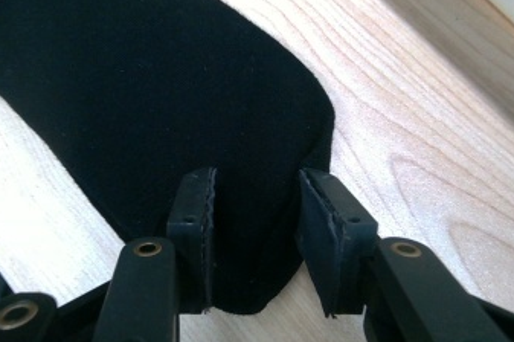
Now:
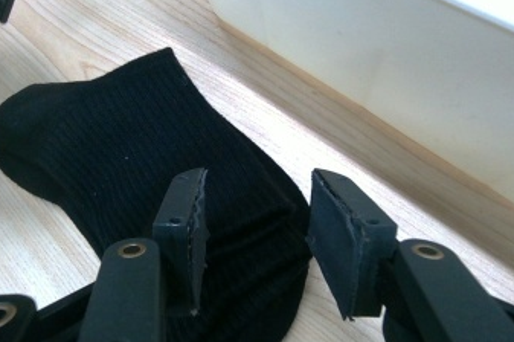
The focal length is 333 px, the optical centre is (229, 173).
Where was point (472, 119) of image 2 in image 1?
out of view
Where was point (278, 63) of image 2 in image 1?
out of view
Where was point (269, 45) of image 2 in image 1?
out of view
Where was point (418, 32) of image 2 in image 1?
out of view
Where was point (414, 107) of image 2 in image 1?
out of view
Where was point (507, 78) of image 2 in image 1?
out of view
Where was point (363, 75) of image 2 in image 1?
out of view
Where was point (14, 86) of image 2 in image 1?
out of view
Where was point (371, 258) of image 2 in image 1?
on the gripper
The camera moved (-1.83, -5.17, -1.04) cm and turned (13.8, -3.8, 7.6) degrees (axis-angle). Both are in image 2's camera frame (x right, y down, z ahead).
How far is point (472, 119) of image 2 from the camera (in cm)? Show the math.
Match in image 1: out of view, so can't triangulate
Estimated depth ≈ 10.6 cm
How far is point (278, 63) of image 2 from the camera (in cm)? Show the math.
Match in image 1: out of view, so can't triangulate
Estimated depth ≈ 17.1 cm
